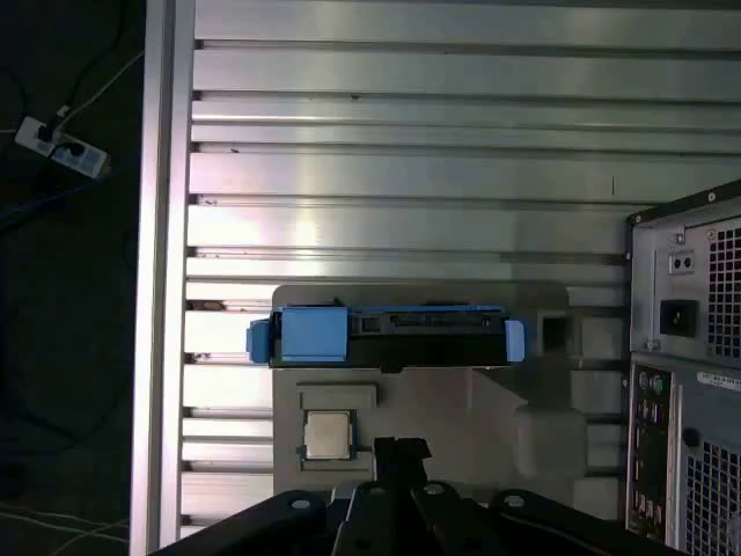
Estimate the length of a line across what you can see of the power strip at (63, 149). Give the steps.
True size ~ 7.4 cm
Opposite edges: (58, 161), (70, 135)
Apparent size = sqrt((70 - 58)**2 + (161 - 135)**2) = 29 px
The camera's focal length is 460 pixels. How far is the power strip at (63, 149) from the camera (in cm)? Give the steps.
Distance = focal length * true size / apparent size = 460 * 7.4 / 29 = 117.4 cm
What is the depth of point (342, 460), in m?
0.324
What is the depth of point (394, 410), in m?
0.332
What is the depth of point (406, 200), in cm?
34.9
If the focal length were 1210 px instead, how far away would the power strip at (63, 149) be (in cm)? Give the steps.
Distance = focal length * true size / apparent size = 1210 * 7.4 / 29 = 308.8 cm
